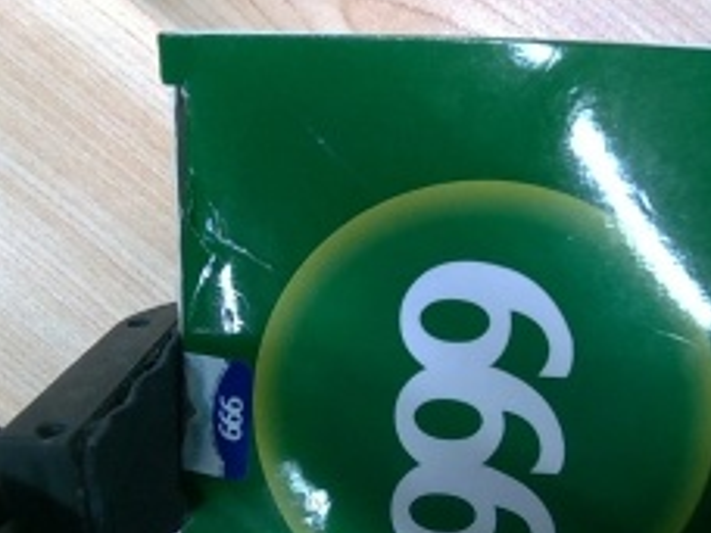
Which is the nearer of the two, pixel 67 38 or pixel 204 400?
pixel 204 400

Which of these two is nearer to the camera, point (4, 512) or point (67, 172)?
point (4, 512)

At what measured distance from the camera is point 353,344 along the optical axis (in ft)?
0.26

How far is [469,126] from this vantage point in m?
0.07

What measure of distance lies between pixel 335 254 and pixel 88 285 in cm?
10.9

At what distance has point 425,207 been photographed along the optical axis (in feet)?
0.25

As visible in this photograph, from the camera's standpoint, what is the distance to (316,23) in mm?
154

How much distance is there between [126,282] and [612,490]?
0.13 m

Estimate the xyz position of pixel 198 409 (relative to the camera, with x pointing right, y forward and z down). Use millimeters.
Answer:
(-19, 84, 18)

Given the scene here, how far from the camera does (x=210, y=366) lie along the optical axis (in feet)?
0.27

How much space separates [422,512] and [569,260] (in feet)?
0.11

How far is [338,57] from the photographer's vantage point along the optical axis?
0.07m

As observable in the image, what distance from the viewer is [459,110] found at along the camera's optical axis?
0.07m

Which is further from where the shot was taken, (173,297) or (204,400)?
(173,297)

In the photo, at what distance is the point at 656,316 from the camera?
7.3 centimetres

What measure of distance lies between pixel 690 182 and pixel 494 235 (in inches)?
0.86

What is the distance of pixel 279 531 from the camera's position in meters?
0.08

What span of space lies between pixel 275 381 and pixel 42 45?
0.402 feet

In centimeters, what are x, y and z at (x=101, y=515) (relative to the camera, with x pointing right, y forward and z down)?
(-2.4, 6.6, 2.4)

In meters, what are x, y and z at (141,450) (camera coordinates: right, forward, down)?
(-0.023, 0.075, 0.020)

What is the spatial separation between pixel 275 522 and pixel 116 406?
0.99 inches
